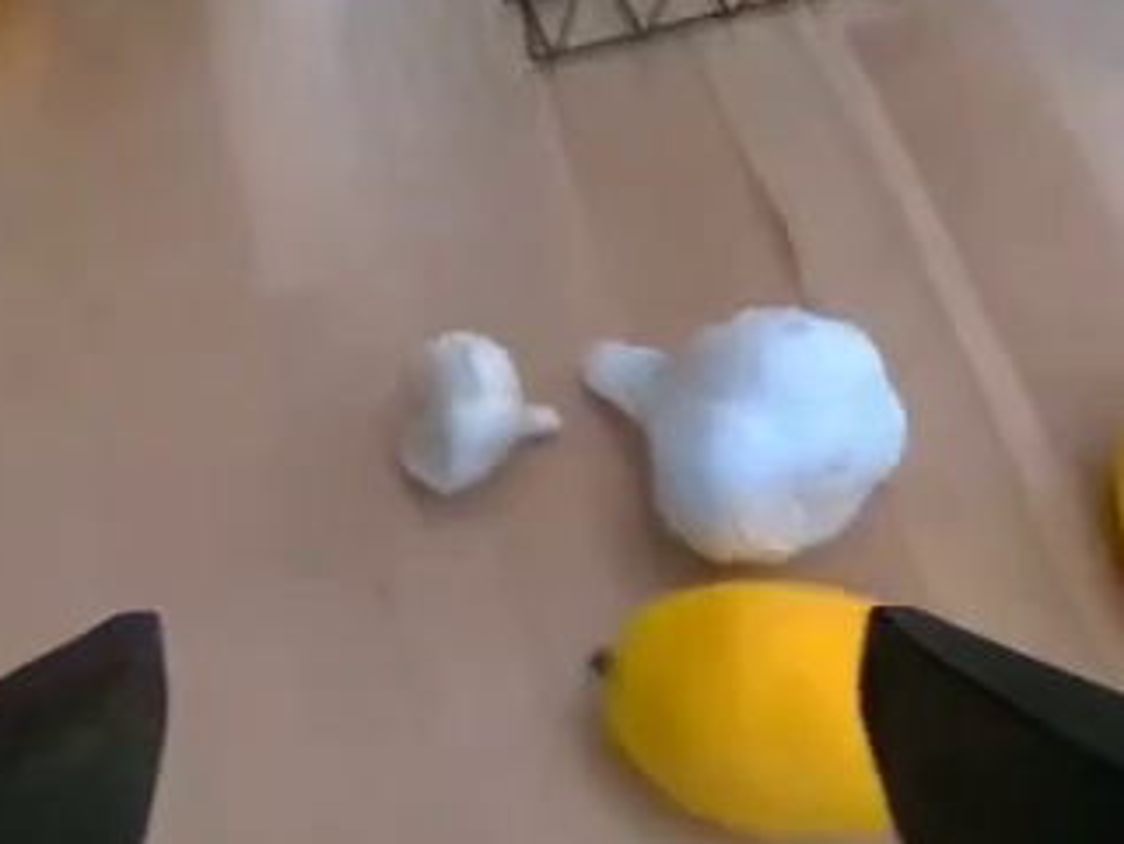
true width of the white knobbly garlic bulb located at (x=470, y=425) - 3.4 centimeters
